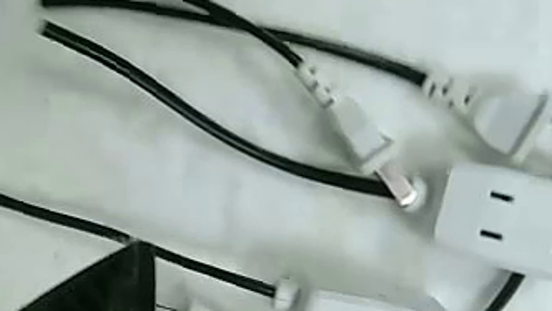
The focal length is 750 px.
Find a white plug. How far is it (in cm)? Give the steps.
Location: (524, 223)
Opposite edges: (504, 269), (529, 176)
Apparent span = √((529 − 504)² + (269 − 176)²) = 96 px
Real span ≈ 2.9 cm
Distance from the camera = focal length × real span ÷ apparent span = 750 × 2.9 ÷ 96 = 22.7 cm
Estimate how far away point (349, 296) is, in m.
0.228
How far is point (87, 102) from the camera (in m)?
0.248
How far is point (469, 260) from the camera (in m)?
0.247
